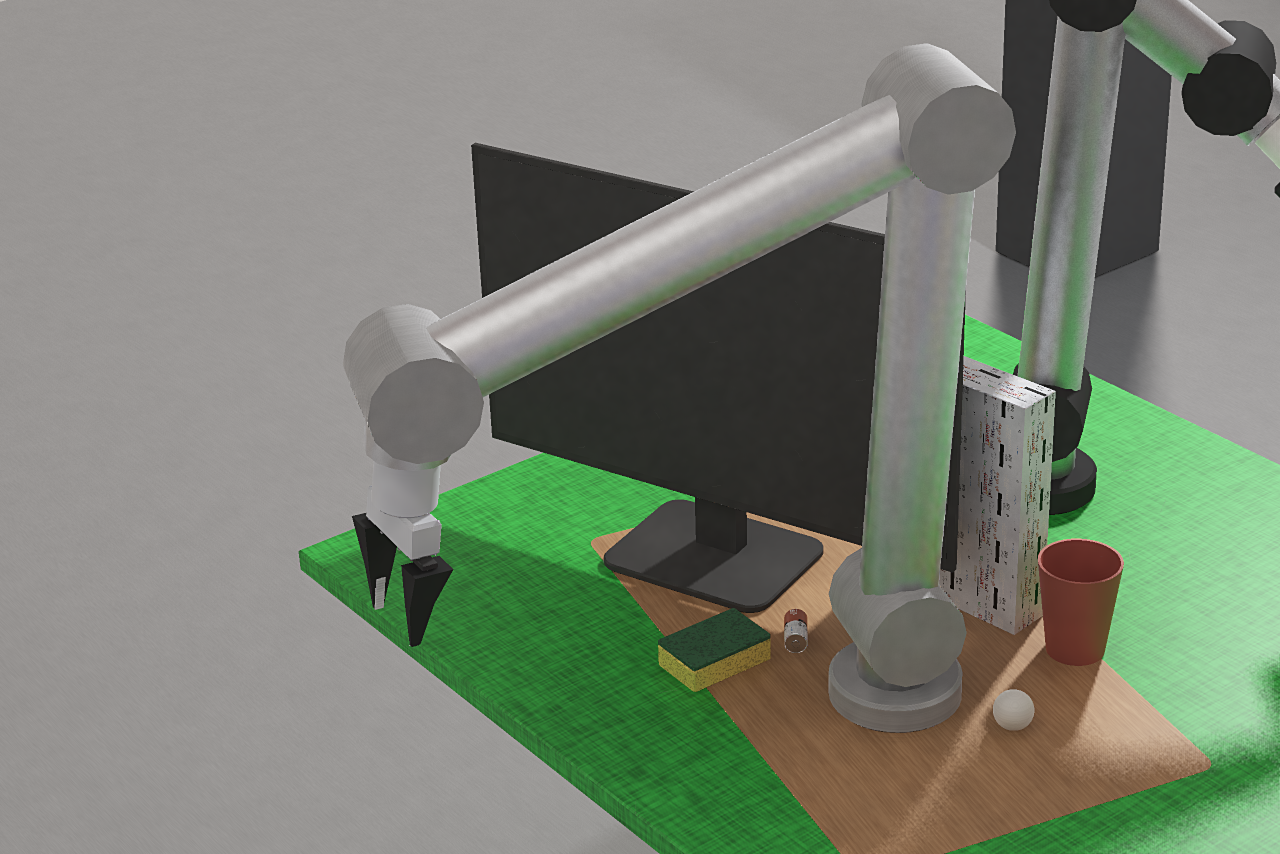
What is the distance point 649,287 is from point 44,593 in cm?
211.2

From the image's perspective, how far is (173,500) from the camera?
4.36m

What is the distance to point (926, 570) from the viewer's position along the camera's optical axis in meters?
2.54

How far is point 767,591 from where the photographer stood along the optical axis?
282.5 centimetres

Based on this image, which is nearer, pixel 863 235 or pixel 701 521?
pixel 863 235

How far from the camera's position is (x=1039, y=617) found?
9.104 ft

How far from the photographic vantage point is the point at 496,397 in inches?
117.47

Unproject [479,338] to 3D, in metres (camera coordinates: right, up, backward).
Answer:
(-0.146, 0.081, -2.267)

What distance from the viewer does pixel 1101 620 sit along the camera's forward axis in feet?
8.74

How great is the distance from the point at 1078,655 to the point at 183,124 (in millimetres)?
3691

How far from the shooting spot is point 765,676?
2696mm

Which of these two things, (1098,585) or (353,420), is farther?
(353,420)

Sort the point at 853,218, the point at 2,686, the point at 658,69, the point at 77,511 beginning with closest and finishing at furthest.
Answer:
the point at 2,686, the point at 77,511, the point at 853,218, the point at 658,69

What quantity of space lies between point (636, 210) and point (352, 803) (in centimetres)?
122.1

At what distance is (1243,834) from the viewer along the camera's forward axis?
2.43 meters

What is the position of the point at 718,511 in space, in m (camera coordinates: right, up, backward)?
(0.091, -0.098, -2.882)

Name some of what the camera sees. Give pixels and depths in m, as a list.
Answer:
- sponge (714, 649): 2.684 m
- cup (1078, 598): 2.638 m

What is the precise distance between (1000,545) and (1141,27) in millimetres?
582
